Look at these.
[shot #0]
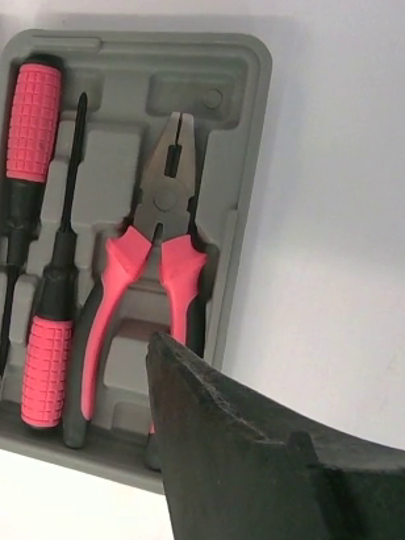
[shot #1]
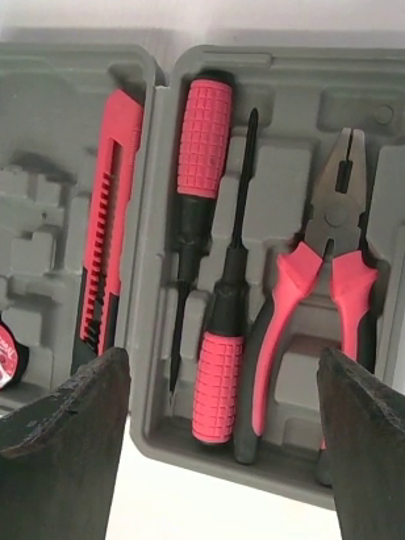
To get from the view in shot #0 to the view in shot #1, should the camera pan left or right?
left
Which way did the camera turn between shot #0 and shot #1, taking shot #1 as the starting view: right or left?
right
